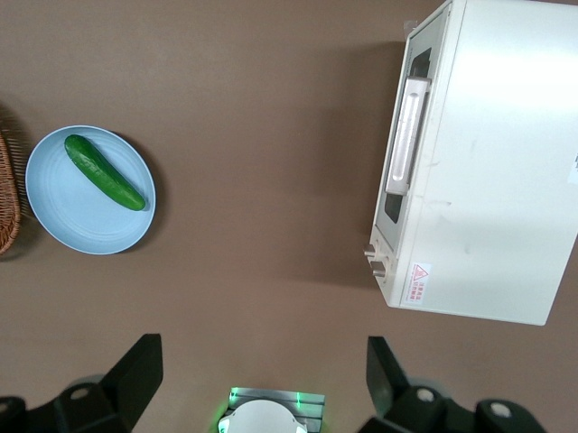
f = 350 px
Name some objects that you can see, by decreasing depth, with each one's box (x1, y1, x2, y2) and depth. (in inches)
1. light blue plate: [26, 125, 155, 254], 24.4 in
2. brown wicker basket: [0, 134, 21, 254], 24.0 in
3. green cucumber: [65, 134, 145, 211], 22.2 in
4. white toaster oven: [365, 0, 578, 325], 15.8 in

